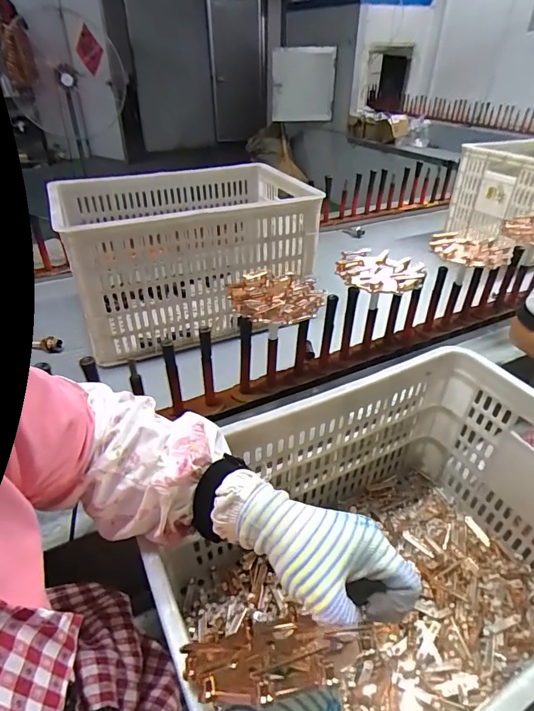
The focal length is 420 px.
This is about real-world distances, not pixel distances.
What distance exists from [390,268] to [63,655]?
0.64m

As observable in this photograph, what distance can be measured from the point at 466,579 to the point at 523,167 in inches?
36.70

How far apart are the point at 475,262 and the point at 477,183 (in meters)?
0.57

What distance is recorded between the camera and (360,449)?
0.67 meters

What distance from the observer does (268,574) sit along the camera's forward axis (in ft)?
2.04

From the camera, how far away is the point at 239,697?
0.26m

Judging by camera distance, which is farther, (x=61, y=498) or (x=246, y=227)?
(x=246, y=227)

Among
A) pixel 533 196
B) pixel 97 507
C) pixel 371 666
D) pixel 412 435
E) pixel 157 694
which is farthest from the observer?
pixel 533 196

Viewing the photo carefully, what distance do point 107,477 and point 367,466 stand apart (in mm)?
474

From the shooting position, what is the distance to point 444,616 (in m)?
0.57

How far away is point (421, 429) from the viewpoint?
2.421 feet

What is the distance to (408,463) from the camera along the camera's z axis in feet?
2.55

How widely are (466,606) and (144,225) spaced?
0.71 meters

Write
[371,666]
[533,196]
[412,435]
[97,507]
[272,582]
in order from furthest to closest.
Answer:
[533,196], [412,435], [272,582], [371,666], [97,507]

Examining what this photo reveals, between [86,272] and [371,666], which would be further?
[86,272]

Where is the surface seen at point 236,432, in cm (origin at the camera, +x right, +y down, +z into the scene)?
(-3.7, 9.3, 51.2)

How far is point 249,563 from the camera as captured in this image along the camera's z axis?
636mm

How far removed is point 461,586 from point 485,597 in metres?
0.03

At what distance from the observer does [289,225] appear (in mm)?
754

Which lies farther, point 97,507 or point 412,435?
point 412,435

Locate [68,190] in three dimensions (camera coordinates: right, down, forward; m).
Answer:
(-0.371, -0.308, 0.786)

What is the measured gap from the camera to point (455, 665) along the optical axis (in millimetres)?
520

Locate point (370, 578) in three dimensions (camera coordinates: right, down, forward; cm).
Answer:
(7.9, 17.1, 32.2)
